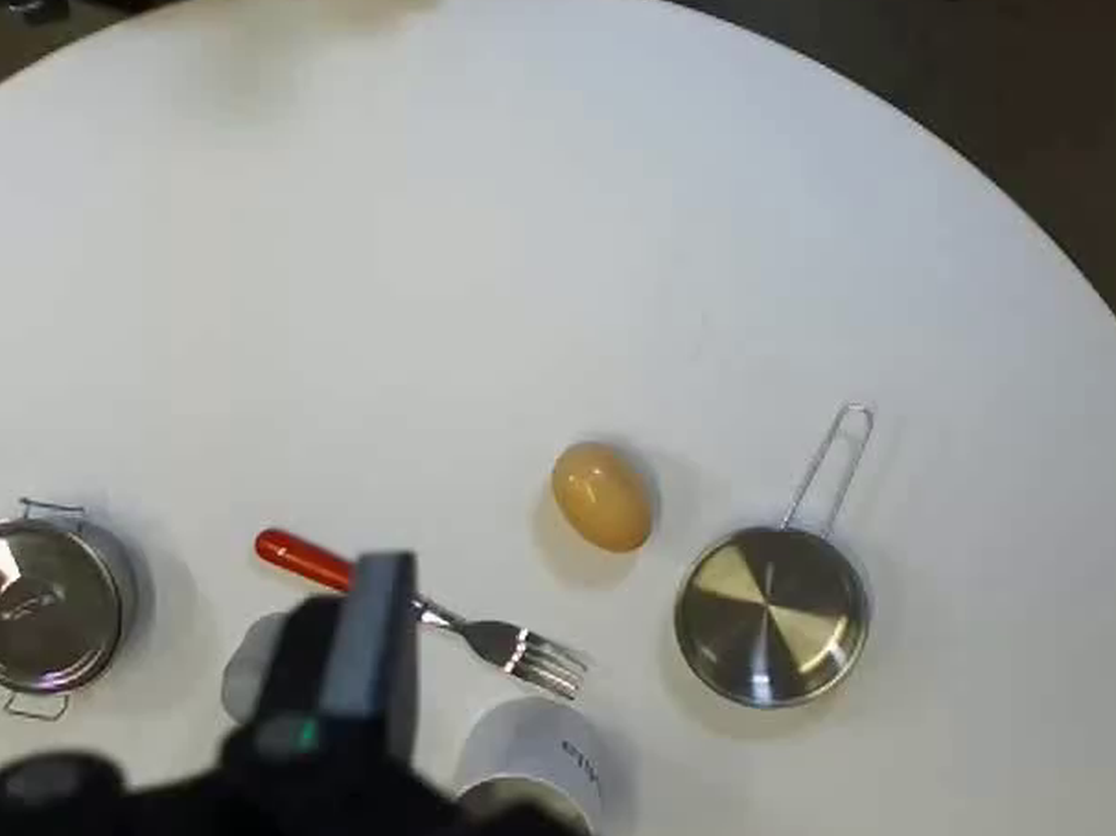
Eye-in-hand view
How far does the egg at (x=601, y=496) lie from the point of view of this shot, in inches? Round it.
27in.
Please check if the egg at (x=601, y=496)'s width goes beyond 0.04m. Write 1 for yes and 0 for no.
1
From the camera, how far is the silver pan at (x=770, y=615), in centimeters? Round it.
70cm.
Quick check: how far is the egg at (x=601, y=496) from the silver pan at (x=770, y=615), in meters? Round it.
0.11m.
